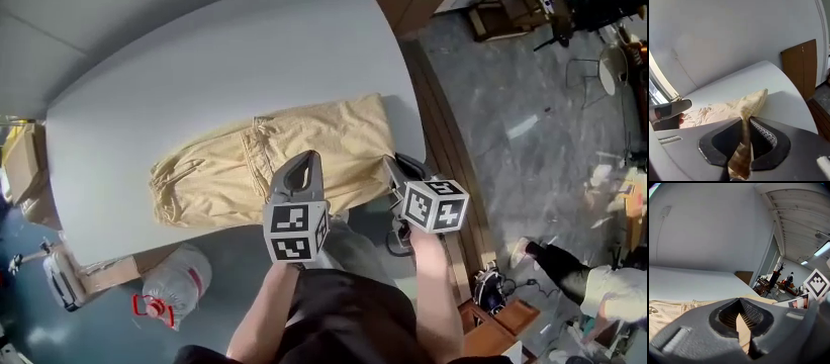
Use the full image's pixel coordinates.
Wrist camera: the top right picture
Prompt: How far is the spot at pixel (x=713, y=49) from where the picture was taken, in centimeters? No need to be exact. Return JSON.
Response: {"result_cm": 60}

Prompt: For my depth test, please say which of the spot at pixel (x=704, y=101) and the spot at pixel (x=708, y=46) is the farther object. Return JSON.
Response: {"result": "spot at pixel (x=708, y=46)"}

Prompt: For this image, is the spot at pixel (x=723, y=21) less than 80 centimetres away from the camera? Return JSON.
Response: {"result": true}

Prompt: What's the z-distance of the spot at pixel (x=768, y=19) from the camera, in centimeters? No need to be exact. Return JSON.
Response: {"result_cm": 42}

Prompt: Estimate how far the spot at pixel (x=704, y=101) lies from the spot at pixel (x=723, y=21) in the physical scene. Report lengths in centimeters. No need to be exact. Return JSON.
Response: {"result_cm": 67}

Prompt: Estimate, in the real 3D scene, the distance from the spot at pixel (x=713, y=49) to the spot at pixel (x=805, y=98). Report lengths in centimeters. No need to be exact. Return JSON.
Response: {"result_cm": 157}

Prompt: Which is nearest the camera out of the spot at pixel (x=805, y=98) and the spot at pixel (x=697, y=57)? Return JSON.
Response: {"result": "spot at pixel (x=697, y=57)"}

